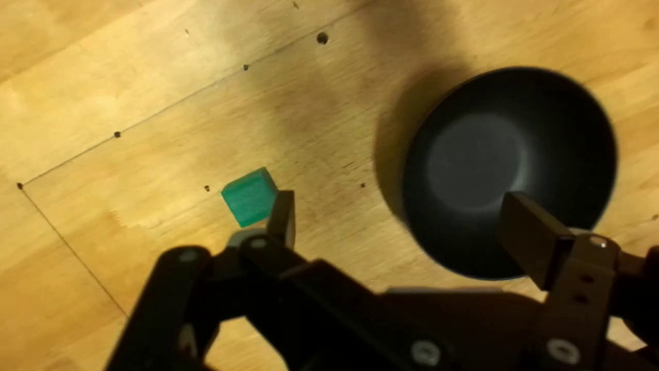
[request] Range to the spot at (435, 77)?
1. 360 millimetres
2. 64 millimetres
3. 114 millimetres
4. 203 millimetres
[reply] 1
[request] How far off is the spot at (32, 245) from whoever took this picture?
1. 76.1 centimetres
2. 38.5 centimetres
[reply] 2
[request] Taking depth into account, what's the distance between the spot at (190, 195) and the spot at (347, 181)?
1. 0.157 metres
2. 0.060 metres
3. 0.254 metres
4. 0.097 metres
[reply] 1
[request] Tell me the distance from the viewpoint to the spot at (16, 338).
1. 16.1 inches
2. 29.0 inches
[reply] 1
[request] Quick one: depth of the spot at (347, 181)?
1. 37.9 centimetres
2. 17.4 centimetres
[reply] 1
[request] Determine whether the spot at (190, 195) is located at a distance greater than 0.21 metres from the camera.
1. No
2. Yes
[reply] 2
